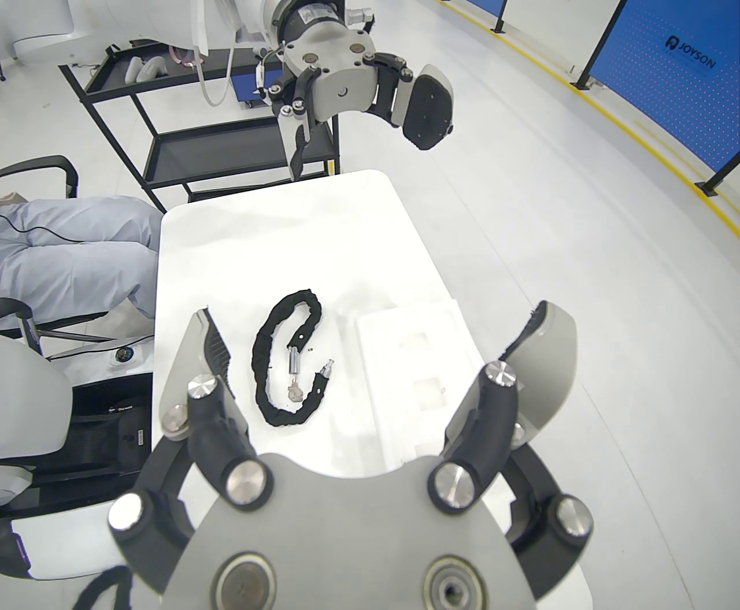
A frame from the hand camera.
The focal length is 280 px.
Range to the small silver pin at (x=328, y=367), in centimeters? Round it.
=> 51
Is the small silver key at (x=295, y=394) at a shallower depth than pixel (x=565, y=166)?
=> yes
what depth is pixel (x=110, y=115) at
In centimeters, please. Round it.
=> 197
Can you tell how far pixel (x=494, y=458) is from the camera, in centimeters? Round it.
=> 6
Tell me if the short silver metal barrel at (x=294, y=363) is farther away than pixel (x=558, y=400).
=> yes
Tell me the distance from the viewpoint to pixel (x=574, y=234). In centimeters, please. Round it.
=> 153
